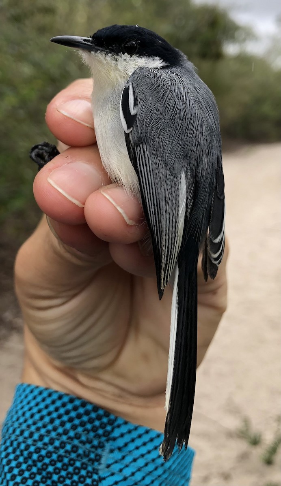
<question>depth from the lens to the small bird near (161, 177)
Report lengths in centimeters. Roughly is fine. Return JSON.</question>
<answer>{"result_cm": 12}</answer>
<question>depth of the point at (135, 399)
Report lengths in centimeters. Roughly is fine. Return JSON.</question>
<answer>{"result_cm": 15}</answer>
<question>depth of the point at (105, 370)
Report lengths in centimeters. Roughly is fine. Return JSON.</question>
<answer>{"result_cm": 16}</answer>
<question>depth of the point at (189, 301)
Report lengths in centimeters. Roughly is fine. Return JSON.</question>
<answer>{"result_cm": 12}</answer>
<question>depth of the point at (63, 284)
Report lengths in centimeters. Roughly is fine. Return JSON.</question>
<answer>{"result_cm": 14}</answer>
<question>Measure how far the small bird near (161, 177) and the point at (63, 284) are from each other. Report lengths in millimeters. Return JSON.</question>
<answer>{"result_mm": 49}</answer>
